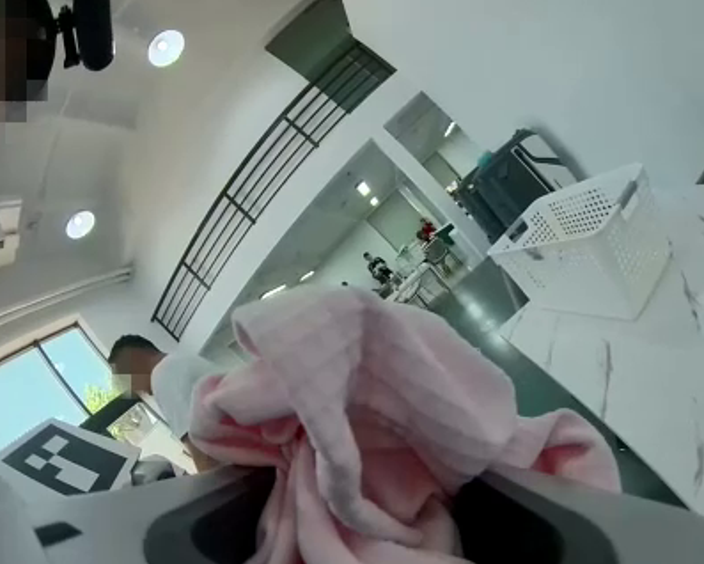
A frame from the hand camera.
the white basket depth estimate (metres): 0.6
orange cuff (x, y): No orange cuff visible
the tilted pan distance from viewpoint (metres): Not in the image
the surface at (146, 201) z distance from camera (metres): 4.5
